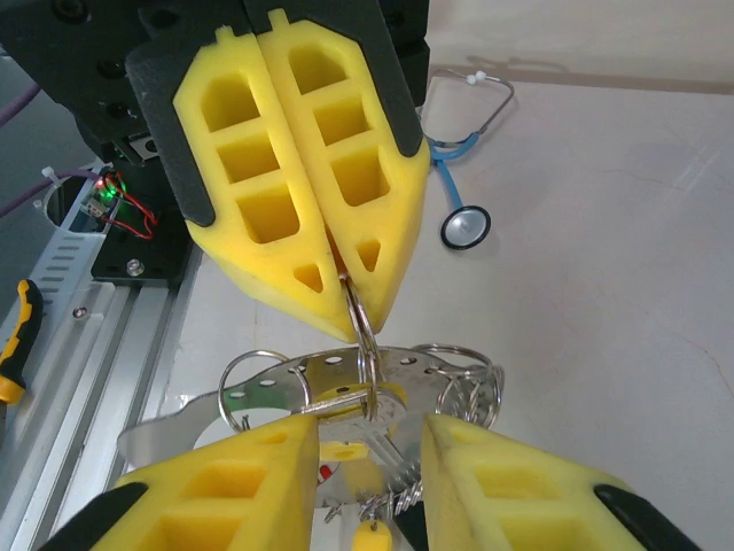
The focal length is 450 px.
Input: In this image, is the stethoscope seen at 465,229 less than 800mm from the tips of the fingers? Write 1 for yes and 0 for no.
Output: 1
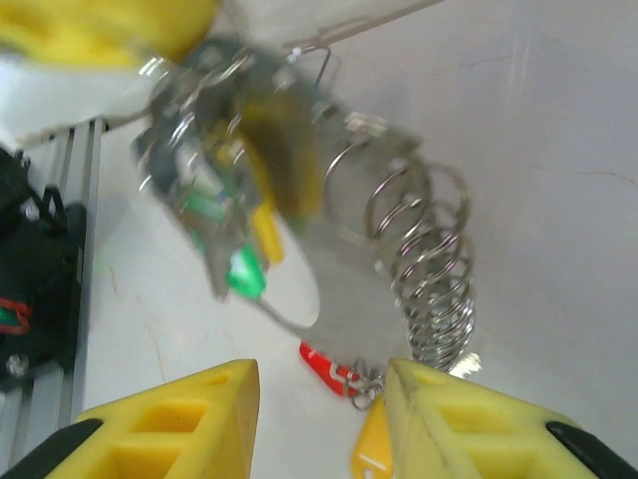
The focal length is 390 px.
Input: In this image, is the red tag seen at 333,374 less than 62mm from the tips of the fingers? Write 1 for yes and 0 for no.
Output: 0
